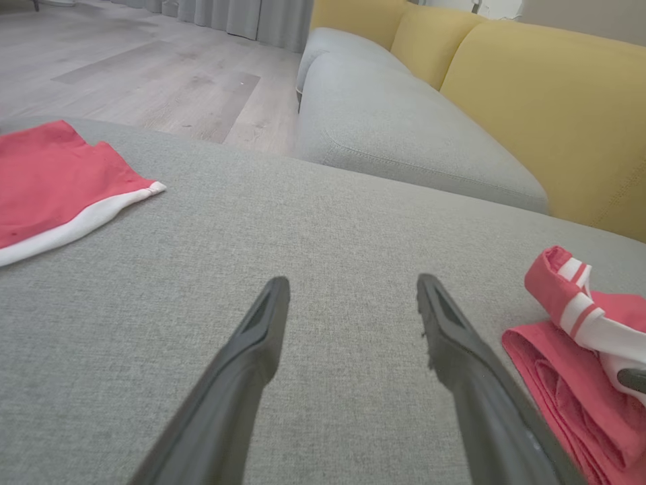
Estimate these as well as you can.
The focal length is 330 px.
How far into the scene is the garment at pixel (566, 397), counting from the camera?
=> approximately 189 millimetres
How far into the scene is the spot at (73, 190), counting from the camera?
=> approximately 249 millimetres
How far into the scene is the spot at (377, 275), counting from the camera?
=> approximately 255 millimetres
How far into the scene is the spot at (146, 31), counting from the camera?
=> approximately 2476 millimetres
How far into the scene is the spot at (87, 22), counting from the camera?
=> approximately 2292 millimetres
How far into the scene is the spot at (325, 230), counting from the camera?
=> approximately 290 millimetres
